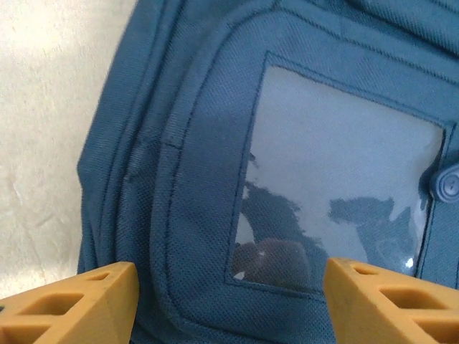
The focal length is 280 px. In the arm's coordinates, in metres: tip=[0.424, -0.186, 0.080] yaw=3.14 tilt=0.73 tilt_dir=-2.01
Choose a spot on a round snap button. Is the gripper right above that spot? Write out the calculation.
Round snap button: pixel (450, 185)
Going straight down, the gripper lands at: (221, 268)
Gap right in the image ≈ 0.116 m
Gap up in the image ≈ 0.035 m
Image right, in the arm's axes = (cos(yaw), sin(yaw)) = (cos(3.14), sin(3.14)) = (-1.000, 0.002)
Image up, in the arm's axes = (-sin(yaw), cos(yaw)) = (-0.002, -1.000)
Move = gap right × image right + gap up × image up = 0.116 × (-1.000, 0.002) + 0.035 × (-0.002, -1.000) = (-0.116, -0.035) m
Goal = tip + move = (0.424, -0.186) + (-0.116, -0.035) = (0.308, -0.221) m
Distance to move = √((-0.116)² + (-0.035)²) = 0.121 m
Lined up (within 0.02 m)? 0.121 ≥ 0.02, so no
